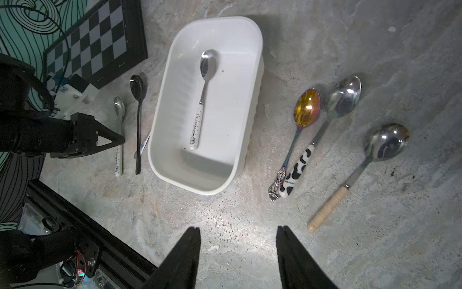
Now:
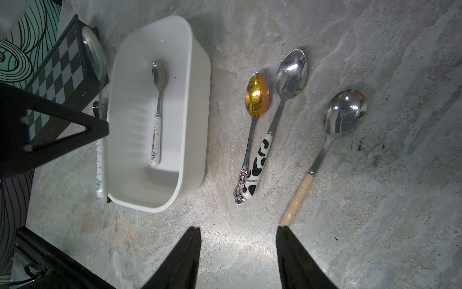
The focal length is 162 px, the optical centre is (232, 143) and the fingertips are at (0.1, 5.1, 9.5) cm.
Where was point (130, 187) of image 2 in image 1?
[169, 165]
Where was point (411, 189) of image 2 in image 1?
[429, 216]
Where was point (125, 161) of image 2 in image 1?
[165, 140]
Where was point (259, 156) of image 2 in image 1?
[300, 163]
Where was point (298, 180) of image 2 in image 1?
[332, 190]
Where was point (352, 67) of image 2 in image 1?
[399, 103]
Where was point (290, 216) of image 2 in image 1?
[321, 218]
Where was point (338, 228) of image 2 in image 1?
[361, 236]
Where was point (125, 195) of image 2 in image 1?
[166, 171]
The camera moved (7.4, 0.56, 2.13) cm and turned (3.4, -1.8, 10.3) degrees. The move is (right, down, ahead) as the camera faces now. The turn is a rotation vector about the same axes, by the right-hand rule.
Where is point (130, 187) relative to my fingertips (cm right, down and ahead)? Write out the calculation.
Match in image 1: (169, 165)
Lens distortion: small
With the camera's turn undone = (169, 165) rotated by (-3.4, 1.8, -10.3) degrees = (180, 185)
Parallax in x = 180 - 130 = 50 px
Pixels from centre = 180 - 232 = -52 px
Depth = (focal length * move right - pixels from centre * move ahead) / parallax = (162 * 7.4 - (-52) * 2.13) / 50 = (1198.8 - (-110.76)) / 50 = 1309.56 / 50 = 26.2 cm
Right of the camera: about -16.7 cm
Down from the camera: about 6.7 cm
From the fingertips = (right, down, depth) - fingertips = (-16.7, 6.7, 26.2) - (0.1, 5.1, 9.5) = (-16.8, 1.6, 16.7) cm
If I closed now, would that point be between the fingertips? no
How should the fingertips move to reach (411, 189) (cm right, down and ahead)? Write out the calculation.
Match in image 1: (429, 216)
Lens distortion: small
With the camera's turn undone = (429, 216) rotated by (-3.4, 1.8, -10.3) degrees = (459, 191)
Parallax in x = 459 - 411 = 48 px
Pixels from centre = 459 - 232 = 227 px
Depth = (focal length * move right - pixels from centre * move ahead) / parallax = (162 * 7.4 - 227 * 2.13) / 48 = (1198.8 - 483.51) / 48 = 715.29 / 48 = 14.9 cm
Right of the camera: about 16.5 cm
Down from the camera: about 4.0 cm
From the fingertips = (right, down, depth) - fingertips = (16.5, 4.0, 14.9) - (0.1, 5.1, 9.5) = (16.4, -1.1, 5.4) cm
If I closed now, would that point be between the fingertips? no
